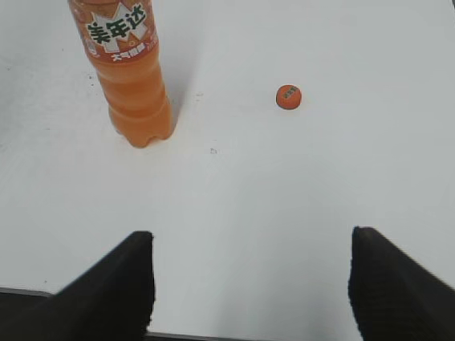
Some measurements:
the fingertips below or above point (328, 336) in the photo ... above
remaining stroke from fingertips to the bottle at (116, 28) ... 9 in
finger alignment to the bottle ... 4 in to the left; 2 in up
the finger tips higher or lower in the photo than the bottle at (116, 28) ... lower
